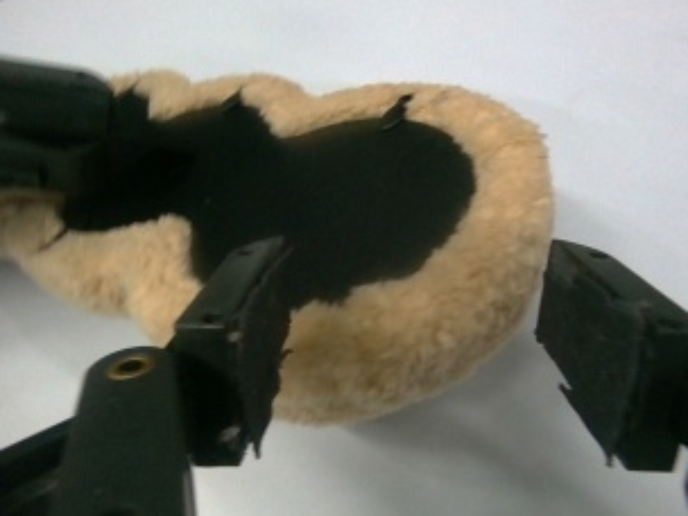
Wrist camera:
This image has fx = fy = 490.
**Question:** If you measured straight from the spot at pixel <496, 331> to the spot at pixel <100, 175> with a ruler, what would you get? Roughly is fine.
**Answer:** 6 inches

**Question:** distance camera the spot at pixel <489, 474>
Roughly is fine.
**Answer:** 6 inches

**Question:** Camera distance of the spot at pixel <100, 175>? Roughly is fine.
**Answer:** 7 inches

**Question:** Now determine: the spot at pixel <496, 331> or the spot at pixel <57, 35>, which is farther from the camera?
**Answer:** the spot at pixel <57, 35>

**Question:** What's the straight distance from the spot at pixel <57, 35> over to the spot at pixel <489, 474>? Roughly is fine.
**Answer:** 17 inches

